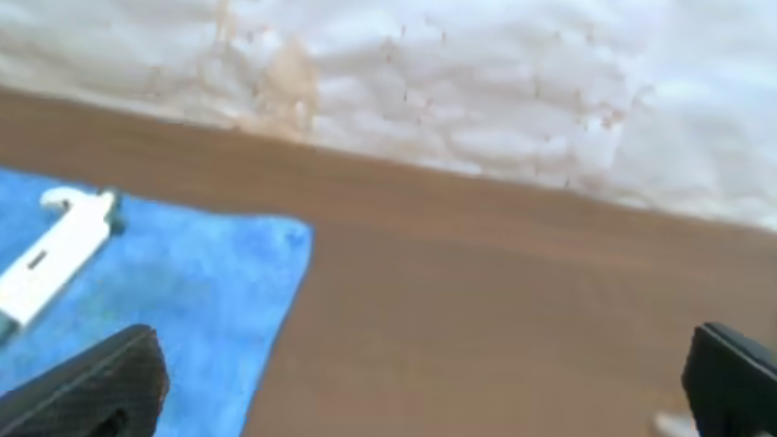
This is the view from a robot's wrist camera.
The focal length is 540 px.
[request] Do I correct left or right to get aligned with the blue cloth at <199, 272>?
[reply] left
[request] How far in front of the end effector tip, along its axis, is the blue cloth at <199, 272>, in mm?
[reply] approximately 235 millimetres
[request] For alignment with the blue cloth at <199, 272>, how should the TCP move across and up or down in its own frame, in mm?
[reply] 172 millimetres left; 177 millimetres down
